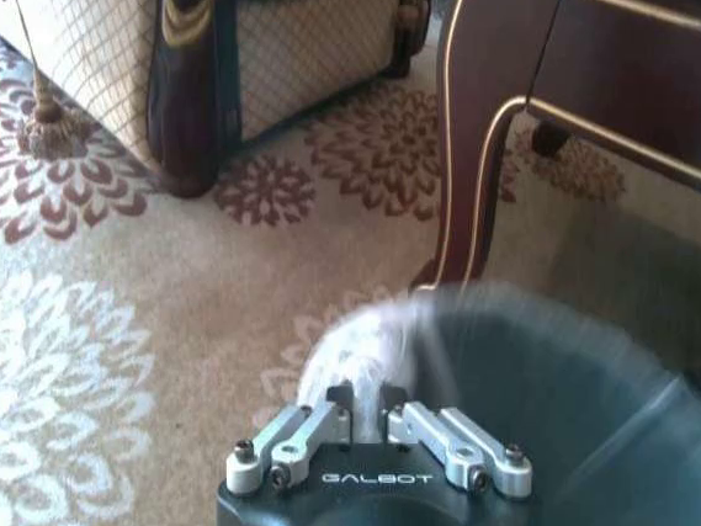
Let me check the distance from the point at 384,37 to the point at 271,86.
A. 2182 mm
B. 454 mm
C. 4787 mm
D. 995 mm

B. 454 mm

Can you tell how much farther the camera is from the point at 271,86 than from the point at 125,127?
A. 124 mm
B. 536 mm
C. 258 mm

A. 124 mm

What distance is the point at 384,37 from the camera at?
A. 2399 mm
B. 1171 mm

B. 1171 mm

Depth check: is the point at 360,190 in front of the point at 247,414 from the camera's point of view?
A. Yes
B. No

B. No

